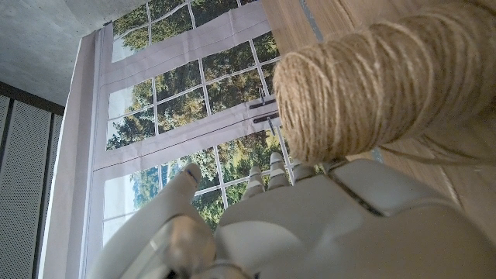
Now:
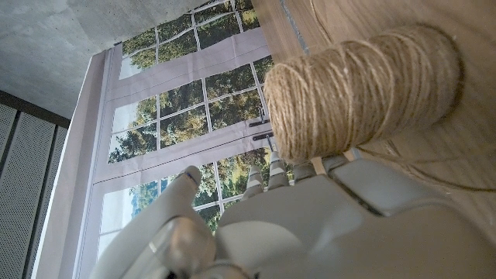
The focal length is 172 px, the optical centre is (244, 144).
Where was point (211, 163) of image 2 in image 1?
[211, 148]
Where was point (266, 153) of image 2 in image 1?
[267, 135]
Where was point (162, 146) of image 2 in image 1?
[160, 132]
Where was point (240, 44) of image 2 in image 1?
[238, 20]
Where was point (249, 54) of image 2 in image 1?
[247, 31]
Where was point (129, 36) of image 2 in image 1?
[119, 15]
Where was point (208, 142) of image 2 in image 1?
[207, 126]
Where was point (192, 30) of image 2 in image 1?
[186, 6]
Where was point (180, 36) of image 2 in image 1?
[173, 12]
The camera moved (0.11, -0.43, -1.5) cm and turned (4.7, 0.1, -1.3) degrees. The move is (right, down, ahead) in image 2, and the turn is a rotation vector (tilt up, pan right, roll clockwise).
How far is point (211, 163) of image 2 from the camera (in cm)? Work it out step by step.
Match in image 1: (211, 148)
Lens distortion: small
With the camera's turn undone = (211, 148) rotated by (-4.7, -0.1, 1.3) degrees = (210, 161)
Parallax in y = 161 - 163 = -2 px, too small to triangulate
Depth by eye ≈ 55.5 cm
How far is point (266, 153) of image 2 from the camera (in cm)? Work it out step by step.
Match in image 1: (267, 135)
Lens distortion: small
With the camera's turn undone = (267, 135) rotated by (-4.7, -0.1, 1.3) degrees = (267, 150)
Parallax in y = 150 - 153 = -3 px, too small to triangulate
Depth by eye ≈ 53.3 cm
